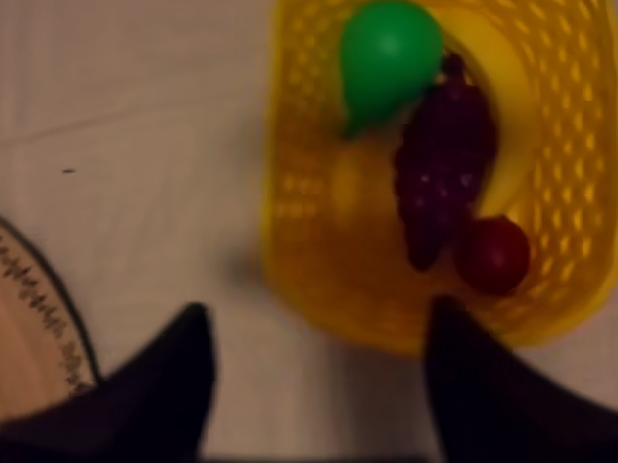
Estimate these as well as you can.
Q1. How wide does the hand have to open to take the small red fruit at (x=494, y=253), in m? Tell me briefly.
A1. Probably around 0.045 m.

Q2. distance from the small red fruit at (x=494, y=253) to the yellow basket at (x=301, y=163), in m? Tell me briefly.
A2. Looks like 0.123 m.

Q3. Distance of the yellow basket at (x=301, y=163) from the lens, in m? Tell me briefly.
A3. It's roughly 0.301 m from the lens.

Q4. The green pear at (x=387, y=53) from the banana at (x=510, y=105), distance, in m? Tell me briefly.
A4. Around 0.086 m.

